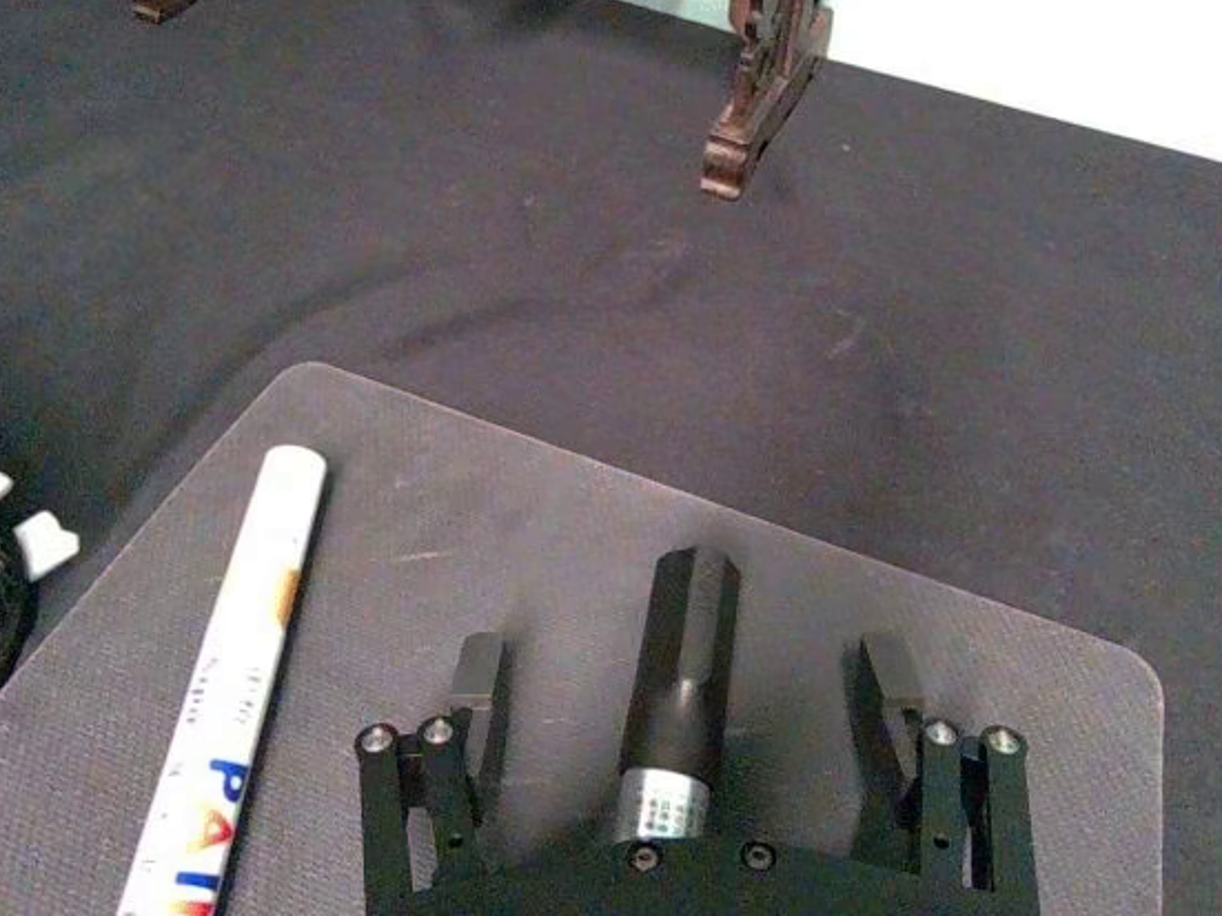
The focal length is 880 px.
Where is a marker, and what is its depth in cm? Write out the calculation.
Pixel: (225, 719)
Edge pixels: (191, 675), (269, 698)
Span in the image = √((269 − 191)² + (698 − 675)²) = 81 px
Real span ≈ 1.6 cm
Depth = focal length × real span / span in the image = 880 × 1.6 / 81 = 17.4 cm
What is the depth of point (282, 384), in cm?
23.5
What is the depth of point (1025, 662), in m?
0.191
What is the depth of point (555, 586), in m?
0.199
